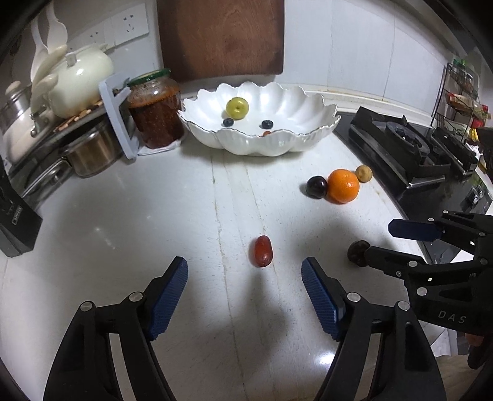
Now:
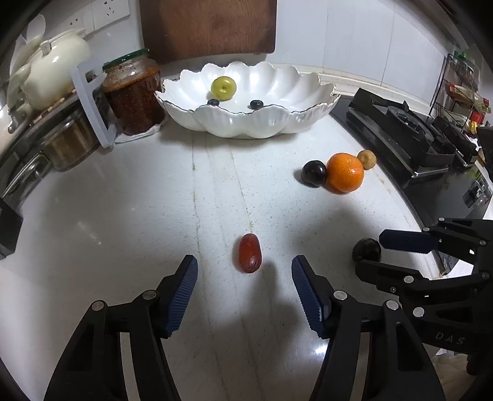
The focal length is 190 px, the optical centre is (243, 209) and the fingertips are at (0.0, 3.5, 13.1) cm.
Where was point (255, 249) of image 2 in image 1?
[268, 247]
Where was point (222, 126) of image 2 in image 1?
[239, 146]
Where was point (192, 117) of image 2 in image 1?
[213, 137]
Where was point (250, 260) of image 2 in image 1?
[263, 256]
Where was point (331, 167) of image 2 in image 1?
[331, 182]
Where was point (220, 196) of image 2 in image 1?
[237, 205]
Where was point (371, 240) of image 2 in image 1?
[363, 241]
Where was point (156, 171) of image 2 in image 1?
[180, 182]
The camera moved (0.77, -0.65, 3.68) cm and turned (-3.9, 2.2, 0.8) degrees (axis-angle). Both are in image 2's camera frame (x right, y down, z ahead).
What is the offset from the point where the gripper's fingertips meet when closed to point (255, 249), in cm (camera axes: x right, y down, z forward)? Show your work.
In image 1: (268, 247)
Lens distortion: too large to triangulate
Depth ≈ 14.4 cm
Right of the camera = (x - centre x) * depth / focal length = (255 - 243) * 14.4 / 190 = 0.9 cm
Down from the camera = (y - centre y) * depth / focal length = (249 - 209) * 14.4 / 190 = 3.0 cm
From the fingertips = (right, down, depth) - fingertips = (0.9, 3.0, 14.4) - (0.0, 3.5, 13.1) = (0.9, -0.5, 1.3) cm
Is that point where the fingertips would close? maybe
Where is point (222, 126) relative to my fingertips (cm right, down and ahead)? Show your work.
In image 1: (239, 146)
Lens distortion: small
Without the rotation = (239, 146) rotated by (3.9, -2.2, -0.8) degrees = (230, 131)
Shift in x = 230 - 222 = 8 px, too small to triangulate
Depth ≈ 19.2 cm
Right of the camera ≈ -2.4 cm
Down from the camera ≈ -9.0 cm
From the fingertips = (right, down, depth) - fingertips = (-2.4, -9.0, 19.2) - (0.0, 3.5, 13.1) = (-2.4, -12.5, 6.1) cm
Is that point where the fingertips would close? no
